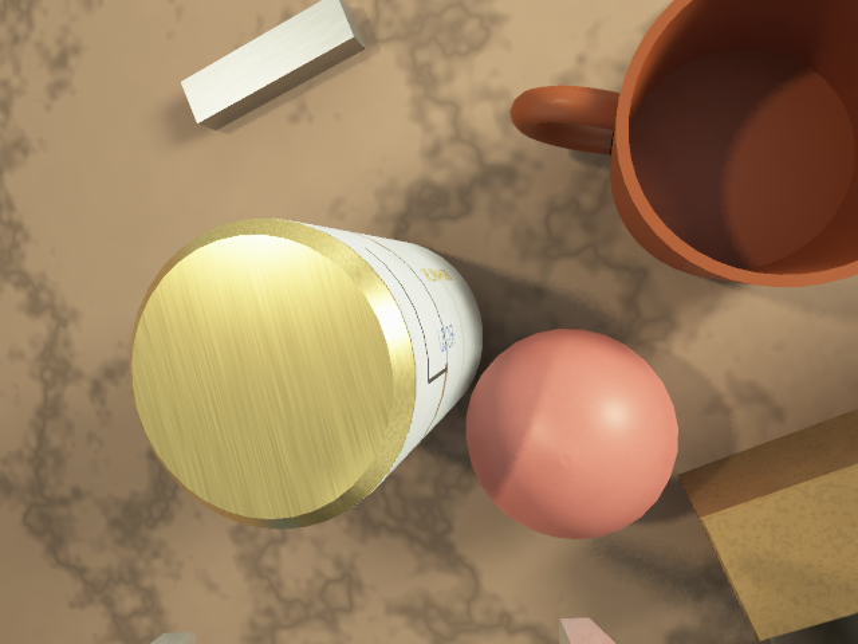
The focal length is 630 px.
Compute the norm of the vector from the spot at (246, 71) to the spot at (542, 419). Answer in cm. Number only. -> 17
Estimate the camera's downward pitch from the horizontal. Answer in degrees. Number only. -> 76
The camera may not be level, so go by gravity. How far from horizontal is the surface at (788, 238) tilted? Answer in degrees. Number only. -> 0
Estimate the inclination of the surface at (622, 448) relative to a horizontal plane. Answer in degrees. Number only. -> 26
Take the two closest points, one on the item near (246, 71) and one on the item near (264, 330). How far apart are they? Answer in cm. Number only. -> 7
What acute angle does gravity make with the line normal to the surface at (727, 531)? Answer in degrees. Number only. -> 0
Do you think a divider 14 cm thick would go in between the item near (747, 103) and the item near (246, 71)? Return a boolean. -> false
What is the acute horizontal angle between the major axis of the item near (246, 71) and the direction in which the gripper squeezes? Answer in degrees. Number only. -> 21
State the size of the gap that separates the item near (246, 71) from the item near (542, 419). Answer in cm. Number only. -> 13
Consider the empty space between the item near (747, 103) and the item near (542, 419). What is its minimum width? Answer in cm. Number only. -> 3
